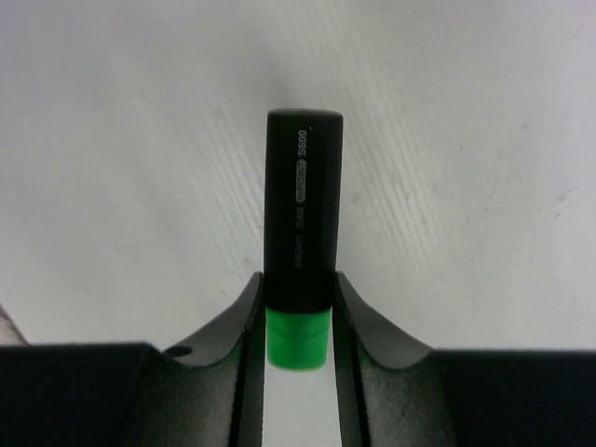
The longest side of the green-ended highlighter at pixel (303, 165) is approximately 0.090 m.
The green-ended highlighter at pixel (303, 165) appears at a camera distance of 0.117 m.
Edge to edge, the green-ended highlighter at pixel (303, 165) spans 0.025 m.
